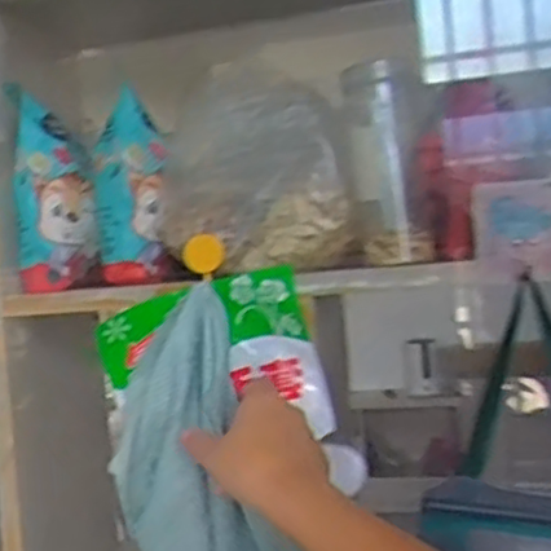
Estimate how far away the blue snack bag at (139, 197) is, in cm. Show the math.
Opposite edges: (124, 86), (144, 283)
Real size ≈ 15.8 cm
Apparent size = √((144 − 124)² + (283 − 86)²) = 198 px
Focal length ≈ 850 px
Depth = focal length × real size ÷ apparent size = 850 × 15.8 ÷ 198 = 67.8 cm
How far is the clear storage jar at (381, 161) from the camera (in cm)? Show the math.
Opposite edges: (379, 59), (394, 264)
Real size ≈ 15.3 cm
Apparent size = √((394 − 379)² + (264 − 59)²) = 206 px
Depth = focal length × real size ÷ apparent size = 850 × 15.3 ÷ 206 = 63.1 cm
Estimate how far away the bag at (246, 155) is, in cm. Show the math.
Opposite edges: (249, 63), (249, 270)
Real size ≈ 16.6 cm
Apparent size = 270 − 63 = 207 px
Depth = focal length × real size ÷ apparent size = 850 × 16.6 ÷ 207 = 68.2 cm
